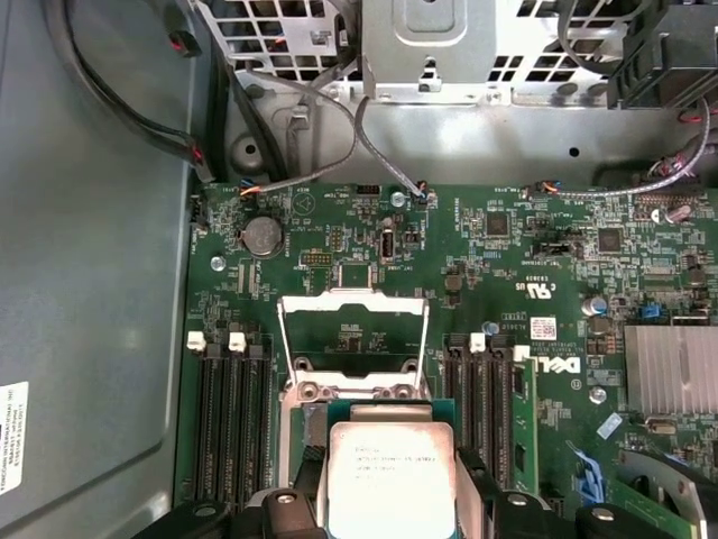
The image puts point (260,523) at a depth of 4.0in.
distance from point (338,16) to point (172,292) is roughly 5.9in
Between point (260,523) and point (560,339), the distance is 7.0in.
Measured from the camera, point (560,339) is 8.8in away.
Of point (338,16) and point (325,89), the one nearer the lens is point (338,16).
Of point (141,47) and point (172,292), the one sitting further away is point (172,292).
